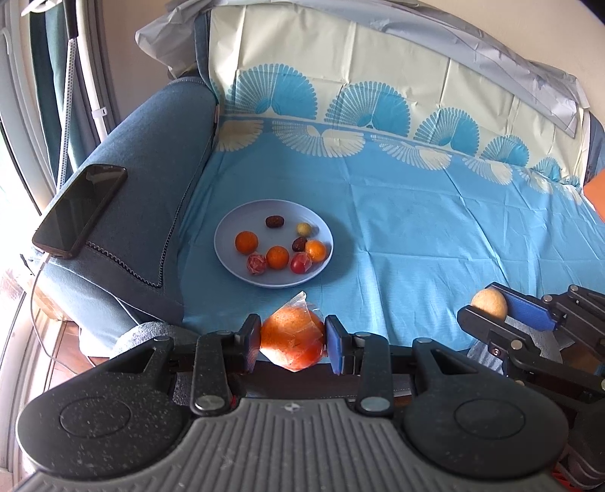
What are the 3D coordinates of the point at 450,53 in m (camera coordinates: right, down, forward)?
(0.473, -0.608, 0.598)

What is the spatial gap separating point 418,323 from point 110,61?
124.9 cm

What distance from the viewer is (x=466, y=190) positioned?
0.672m

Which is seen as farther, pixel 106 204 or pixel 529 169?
pixel 529 169

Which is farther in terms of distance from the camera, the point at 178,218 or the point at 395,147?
the point at 395,147

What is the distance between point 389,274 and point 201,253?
1.044 feet

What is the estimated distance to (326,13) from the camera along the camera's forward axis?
55.4 centimetres

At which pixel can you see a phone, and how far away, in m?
[80,210], 0.271 m

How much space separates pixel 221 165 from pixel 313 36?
1.465 ft

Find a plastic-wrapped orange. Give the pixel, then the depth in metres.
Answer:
[292, 340], 0.133 metres

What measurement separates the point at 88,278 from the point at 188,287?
168 millimetres

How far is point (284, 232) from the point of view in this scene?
1.639 feet

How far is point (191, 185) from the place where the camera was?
1.744 feet

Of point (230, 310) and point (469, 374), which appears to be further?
point (230, 310)

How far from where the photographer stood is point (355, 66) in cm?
65.6

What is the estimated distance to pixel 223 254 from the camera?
434mm

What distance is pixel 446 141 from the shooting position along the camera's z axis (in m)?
0.796

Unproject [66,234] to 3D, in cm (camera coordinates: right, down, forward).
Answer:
(-26.2, -2.2, 24.4)

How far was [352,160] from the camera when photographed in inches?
27.35
